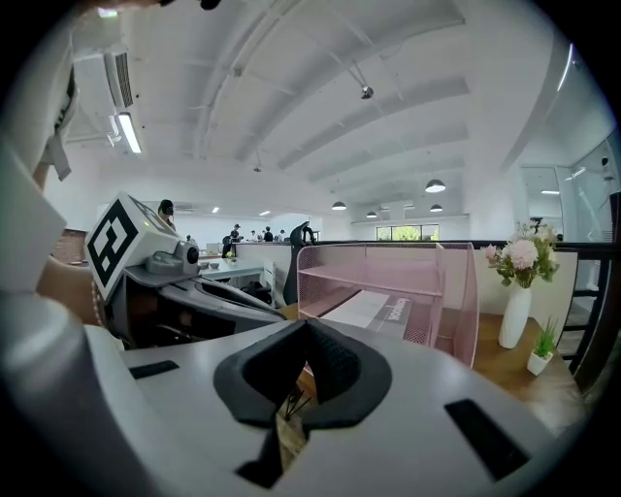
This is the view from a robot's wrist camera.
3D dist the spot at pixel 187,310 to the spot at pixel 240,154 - 4.775 m
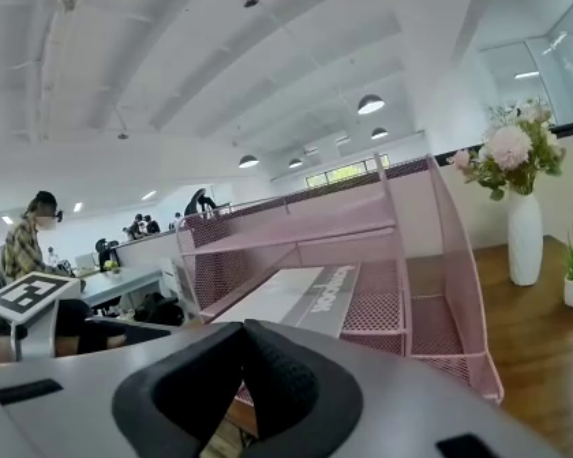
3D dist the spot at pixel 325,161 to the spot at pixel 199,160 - 3.668 m
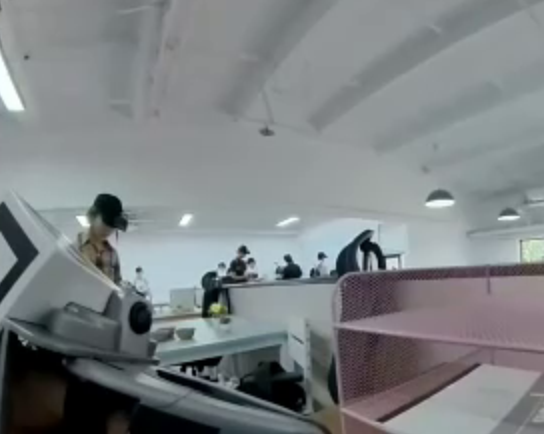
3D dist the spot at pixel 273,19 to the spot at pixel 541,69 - 3.175 m
